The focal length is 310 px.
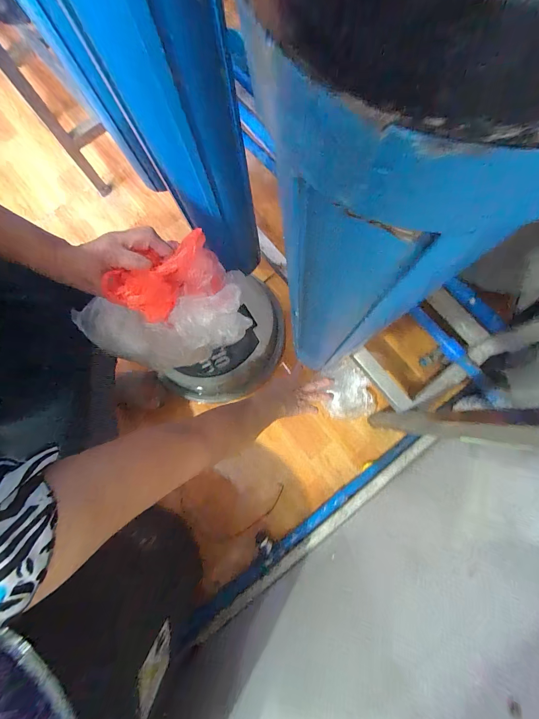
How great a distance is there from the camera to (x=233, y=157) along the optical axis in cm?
35.4

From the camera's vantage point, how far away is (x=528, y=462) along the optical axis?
1.458 feet

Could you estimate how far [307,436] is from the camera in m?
0.858

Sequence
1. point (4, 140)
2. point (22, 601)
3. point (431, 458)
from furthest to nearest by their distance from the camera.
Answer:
point (4, 140)
point (431, 458)
point (22, 601)

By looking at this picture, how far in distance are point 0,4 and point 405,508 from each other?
66.86 inches

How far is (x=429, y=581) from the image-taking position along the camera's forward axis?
0.393 m

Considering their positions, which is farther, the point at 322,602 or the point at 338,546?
the point at 338,546

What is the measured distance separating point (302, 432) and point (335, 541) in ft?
0.898

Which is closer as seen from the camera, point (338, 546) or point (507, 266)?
point (507, 266)

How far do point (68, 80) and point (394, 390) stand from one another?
4.377 ft

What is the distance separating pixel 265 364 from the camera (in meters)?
0.767

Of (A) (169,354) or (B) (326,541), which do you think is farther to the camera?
(B) (326,541)

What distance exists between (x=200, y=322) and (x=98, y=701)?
676mm

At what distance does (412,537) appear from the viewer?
49.6 cm

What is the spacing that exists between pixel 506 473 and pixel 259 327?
0.550m

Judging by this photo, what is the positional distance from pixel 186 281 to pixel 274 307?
414 millimetres

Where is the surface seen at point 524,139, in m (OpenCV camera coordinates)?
(0.046, -0.039, 0.055)

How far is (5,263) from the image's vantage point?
410 mm

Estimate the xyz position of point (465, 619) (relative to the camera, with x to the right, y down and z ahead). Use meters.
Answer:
(0.200, 0.265, 0.314)

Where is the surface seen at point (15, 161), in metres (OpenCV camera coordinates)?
(-0.941, -0.733, 1.143)

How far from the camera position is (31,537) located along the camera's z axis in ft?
0.663

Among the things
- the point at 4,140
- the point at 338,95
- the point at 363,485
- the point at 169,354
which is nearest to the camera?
the point at 338,95

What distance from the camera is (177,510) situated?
81.7 cm
